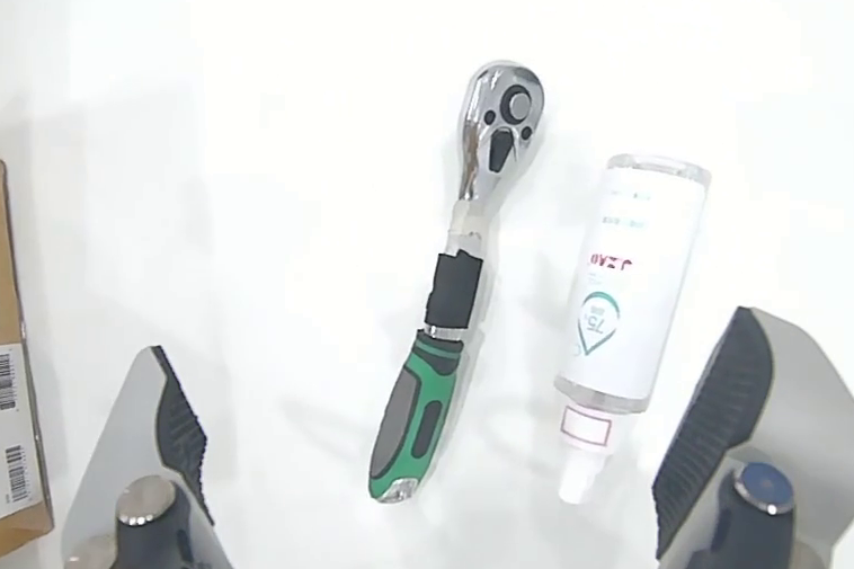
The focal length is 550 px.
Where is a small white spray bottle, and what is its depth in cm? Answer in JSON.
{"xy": [630, 284], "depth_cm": 20.5}
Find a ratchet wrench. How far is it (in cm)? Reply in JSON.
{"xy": [462, 284], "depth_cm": 23.6}
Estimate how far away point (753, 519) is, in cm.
7.4
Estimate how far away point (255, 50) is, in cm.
27.3
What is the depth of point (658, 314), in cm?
20.7
